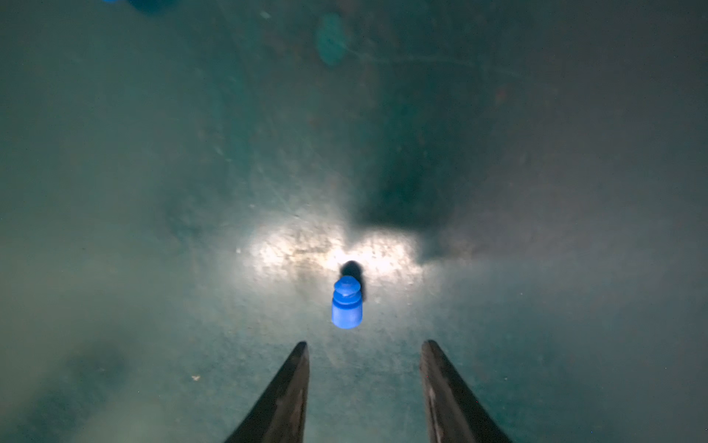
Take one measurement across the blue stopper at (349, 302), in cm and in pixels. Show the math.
Actual size ≈ 1.5 cm
Edges: (332, 302), (362, 302)
Size in pixels = 362 − 332 = 30 px
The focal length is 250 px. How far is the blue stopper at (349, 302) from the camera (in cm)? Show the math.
Distance from the camera = focal length × actual size / size in pixels = 250 × 1.5 / 30 = 12.5 cm
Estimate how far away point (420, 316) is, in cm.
13.1
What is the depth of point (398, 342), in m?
0.139
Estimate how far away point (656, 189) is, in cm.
9.5
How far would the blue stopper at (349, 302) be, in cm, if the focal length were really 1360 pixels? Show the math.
Distance from the camera = focal length × actual size / size in pixels = 1360 × 1.5 / 30 = 68.0 cm
